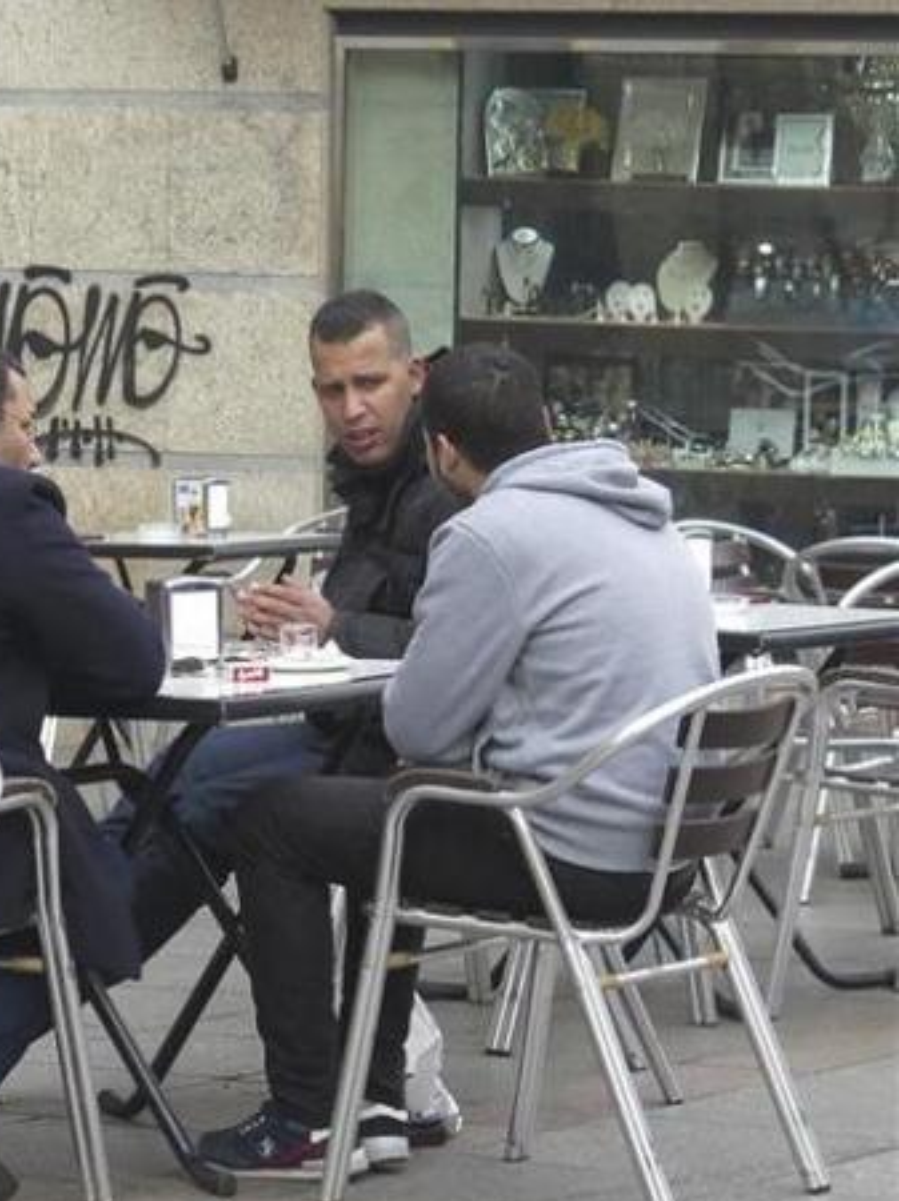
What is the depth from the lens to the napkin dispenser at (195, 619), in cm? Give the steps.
Edge pixels: (190, 575), (190, 674)
Physical size across the view ~ 18.9 cm
Size in pixels = 674 - 575 = 99 px
Focal length ~ 8710 px
Distance from the camera = focal length * physical size / size in pixels = 8710 * 18.9 / 99 = 1662.8 cm
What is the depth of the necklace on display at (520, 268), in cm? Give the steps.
Edge pixels: (523, 225), (523, 310)
Physical size across the view ~ 29.5 cm
Size in pixels = 310 - 225 = 85 px
Distance from the camera = focal length * physical size / size in pixels = 8710 * 29.5 / 85 = 3022.9 cm
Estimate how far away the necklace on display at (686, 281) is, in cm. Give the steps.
Edge pixels: (690, 239), (689, 325)
Physical size across the view ~ 29.5 cm
Size in pixels = sqrt((690 - 689)**2 + (325 - 239)**2) = 86 px
Distance from the camera = focal length * physical size / size in pixels = 8710 * 29.5 / 86 = 2987.7 cm
